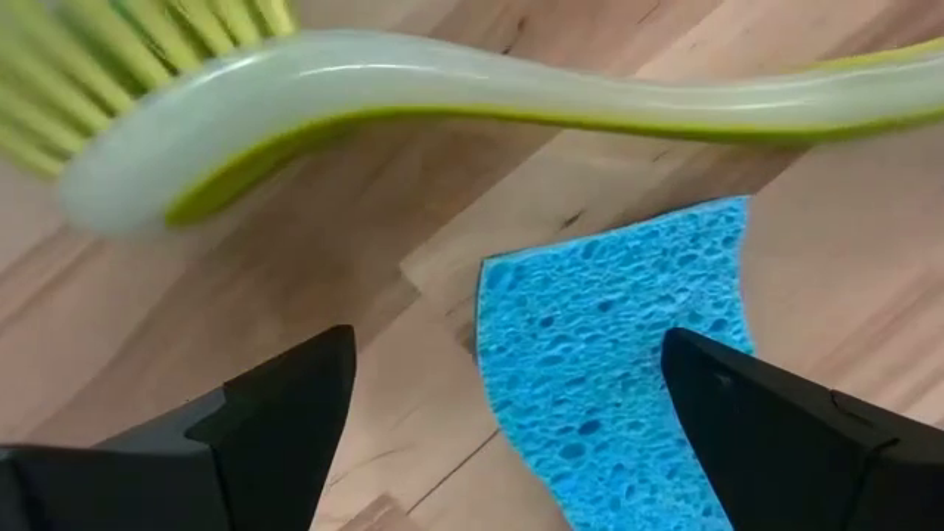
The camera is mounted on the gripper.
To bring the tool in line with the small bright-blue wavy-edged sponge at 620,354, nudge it right.
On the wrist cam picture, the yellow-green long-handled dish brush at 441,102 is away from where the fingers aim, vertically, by 5.4 cm up.
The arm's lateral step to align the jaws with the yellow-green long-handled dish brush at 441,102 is 1.7 cm left.
